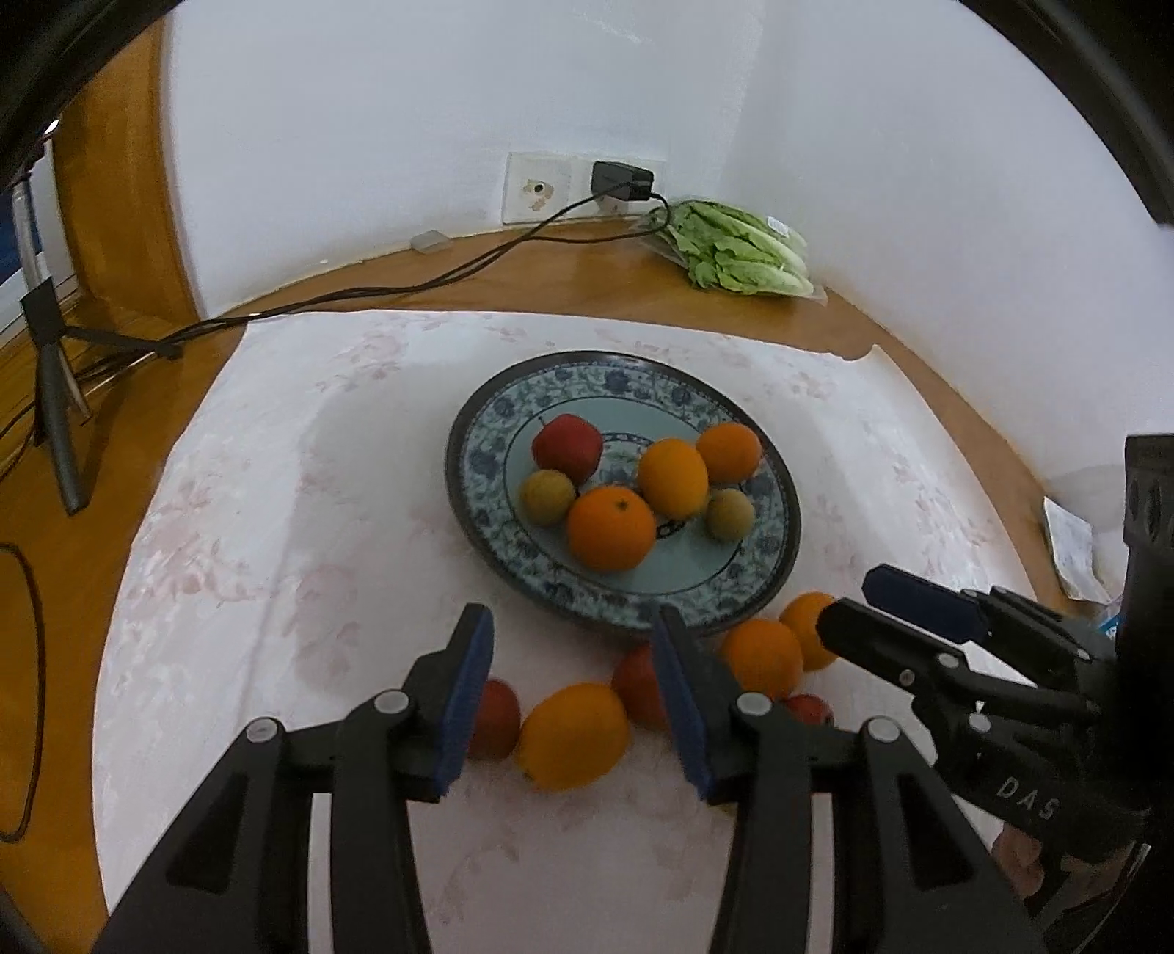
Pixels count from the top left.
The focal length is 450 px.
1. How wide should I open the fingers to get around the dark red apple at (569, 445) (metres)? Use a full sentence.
Side to side, the width of the dark red apple at (569, 445) is about 0.029 metres.
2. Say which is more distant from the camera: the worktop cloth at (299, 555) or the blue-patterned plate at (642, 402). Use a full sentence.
For the worktop cloth at (299, 555) versus the blue-patterned plate at (642, 402), the deeper object is the blue-patterned plate.
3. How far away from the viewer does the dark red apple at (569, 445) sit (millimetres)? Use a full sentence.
The distance from the camera to the dark red apple at (569, 445) is 192 millimetres.
